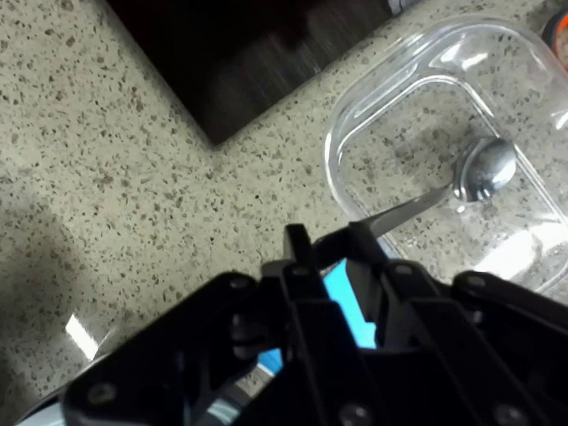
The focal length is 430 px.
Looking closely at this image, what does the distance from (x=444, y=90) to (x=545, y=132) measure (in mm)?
70

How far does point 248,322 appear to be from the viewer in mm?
118

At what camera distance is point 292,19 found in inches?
11.02

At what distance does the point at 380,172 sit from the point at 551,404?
20.9 cm

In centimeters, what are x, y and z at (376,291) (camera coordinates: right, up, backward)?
(2.9, -2.5, -14.0)

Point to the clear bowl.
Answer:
(335, 160)

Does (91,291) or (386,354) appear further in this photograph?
(91,291)

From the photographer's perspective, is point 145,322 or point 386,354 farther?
point 145,322

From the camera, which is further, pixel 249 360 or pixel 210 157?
pixel 210 157

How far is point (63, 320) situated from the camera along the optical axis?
276 millimetres

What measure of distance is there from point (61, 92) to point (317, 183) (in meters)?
0.17

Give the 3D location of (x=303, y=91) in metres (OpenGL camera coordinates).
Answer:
(0.012, 0.078, -0.278)

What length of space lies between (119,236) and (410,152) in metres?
0.20

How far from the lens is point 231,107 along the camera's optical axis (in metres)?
0.28

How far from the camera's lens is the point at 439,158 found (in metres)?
0.28

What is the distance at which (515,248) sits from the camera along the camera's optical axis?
291 millimetres

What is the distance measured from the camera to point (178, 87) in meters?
0.28

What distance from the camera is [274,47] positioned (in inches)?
11.01
